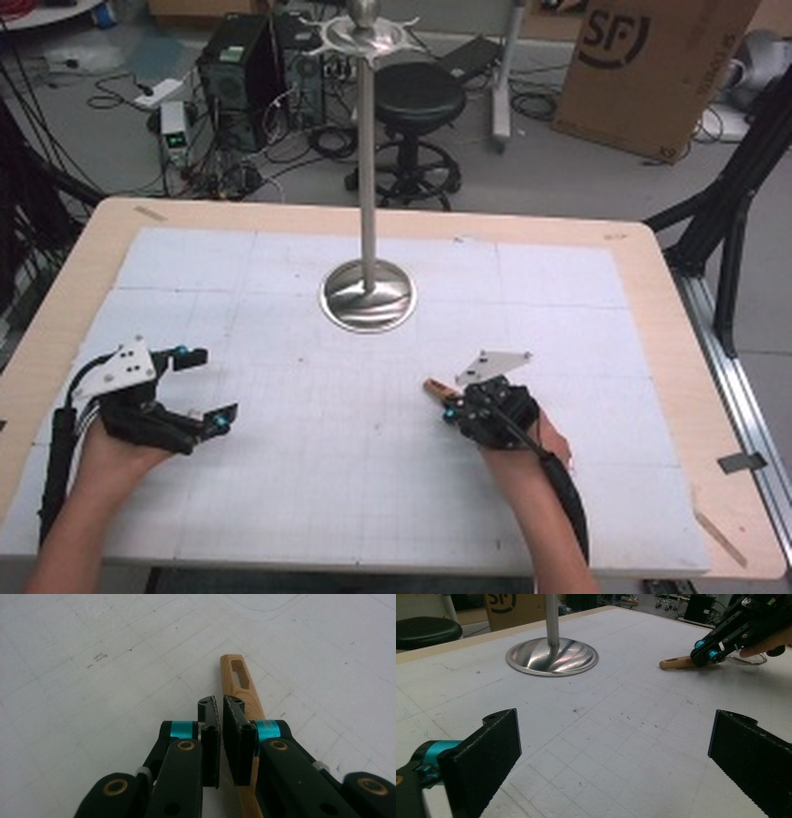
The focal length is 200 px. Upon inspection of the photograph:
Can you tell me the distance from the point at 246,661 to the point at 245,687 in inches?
1.56

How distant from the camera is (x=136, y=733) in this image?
4.74 inches

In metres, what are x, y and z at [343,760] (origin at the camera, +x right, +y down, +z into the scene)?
(0.087, 0.032, 0.120)

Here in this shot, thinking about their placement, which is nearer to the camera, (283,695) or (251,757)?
(251,757)

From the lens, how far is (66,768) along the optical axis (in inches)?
4.38

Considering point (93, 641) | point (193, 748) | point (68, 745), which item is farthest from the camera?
point (93, 641)

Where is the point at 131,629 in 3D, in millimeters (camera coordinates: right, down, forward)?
(-49, -57, 151)

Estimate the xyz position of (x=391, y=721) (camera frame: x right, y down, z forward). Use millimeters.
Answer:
(127, 10, 131)

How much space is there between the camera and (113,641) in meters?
0.146

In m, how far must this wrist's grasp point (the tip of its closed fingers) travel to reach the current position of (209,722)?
0.033

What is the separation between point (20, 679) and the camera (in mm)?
132

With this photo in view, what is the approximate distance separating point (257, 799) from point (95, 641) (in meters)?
0.144

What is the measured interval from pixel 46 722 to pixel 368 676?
218 millimetres

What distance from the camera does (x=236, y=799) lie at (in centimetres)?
11.0

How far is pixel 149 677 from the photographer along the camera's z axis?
0.136 m

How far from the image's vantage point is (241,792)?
87 mm

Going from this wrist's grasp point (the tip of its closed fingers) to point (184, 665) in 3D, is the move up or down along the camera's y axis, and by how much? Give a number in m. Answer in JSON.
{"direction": "up", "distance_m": 0.037}

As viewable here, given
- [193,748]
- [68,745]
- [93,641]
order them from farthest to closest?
[93,641], [68,745], [193,748]

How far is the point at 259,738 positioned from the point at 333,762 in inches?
2.87

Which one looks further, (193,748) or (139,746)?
(139,746)

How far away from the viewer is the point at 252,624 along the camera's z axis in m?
0.159

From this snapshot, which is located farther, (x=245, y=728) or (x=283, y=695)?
(x=283, y=695)

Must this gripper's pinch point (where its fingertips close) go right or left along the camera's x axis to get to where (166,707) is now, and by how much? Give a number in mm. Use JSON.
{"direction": "left", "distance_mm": 28}

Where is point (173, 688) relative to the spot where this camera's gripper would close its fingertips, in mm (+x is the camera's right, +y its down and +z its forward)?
(-25, -20, 21)

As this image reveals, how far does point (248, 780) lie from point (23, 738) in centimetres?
12.7

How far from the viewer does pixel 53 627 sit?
5.84 inches

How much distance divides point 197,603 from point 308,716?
12.1 centimetres
